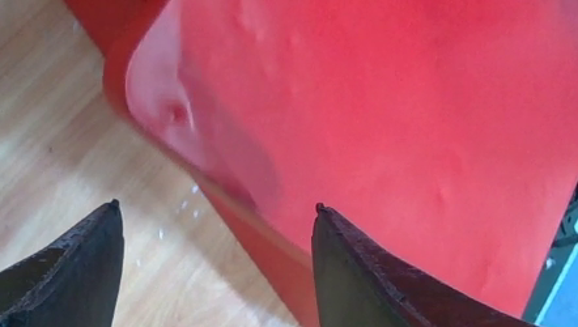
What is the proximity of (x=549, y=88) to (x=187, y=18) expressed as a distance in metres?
0.201

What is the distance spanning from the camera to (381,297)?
90 mm

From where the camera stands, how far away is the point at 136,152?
0.707 ft

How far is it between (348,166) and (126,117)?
80 mm

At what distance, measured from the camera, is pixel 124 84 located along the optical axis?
0.124 meters

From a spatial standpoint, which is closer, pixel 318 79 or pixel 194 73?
pixel 194 73

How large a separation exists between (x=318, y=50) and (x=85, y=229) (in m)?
0.086

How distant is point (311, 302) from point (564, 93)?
0.156 meters

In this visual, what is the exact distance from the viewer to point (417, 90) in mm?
204

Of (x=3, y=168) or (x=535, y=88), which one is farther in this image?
(x=535, y=88)

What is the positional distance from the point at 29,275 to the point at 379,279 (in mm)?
58

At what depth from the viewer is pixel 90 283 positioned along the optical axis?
0.342 feet

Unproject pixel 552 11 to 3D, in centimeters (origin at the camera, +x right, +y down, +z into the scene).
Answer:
(11.5, -6.8, 26.2)

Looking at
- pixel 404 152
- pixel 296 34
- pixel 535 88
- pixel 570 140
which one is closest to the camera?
pixel 296 34

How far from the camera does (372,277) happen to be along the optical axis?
0.319ft

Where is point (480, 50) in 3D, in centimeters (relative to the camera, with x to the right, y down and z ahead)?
(7.3, -4.4, 22.8)

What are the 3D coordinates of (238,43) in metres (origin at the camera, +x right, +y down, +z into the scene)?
(-0.013, -0.031, 0.145)

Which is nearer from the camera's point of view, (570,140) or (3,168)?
(3,168)

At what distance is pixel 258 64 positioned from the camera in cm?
15.0

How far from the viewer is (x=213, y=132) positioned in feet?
0.475

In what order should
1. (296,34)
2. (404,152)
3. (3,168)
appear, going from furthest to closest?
(404,152) > (3,168) > (296,34)

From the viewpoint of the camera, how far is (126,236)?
8.63 inches

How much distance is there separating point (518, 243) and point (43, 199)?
212 millimetres
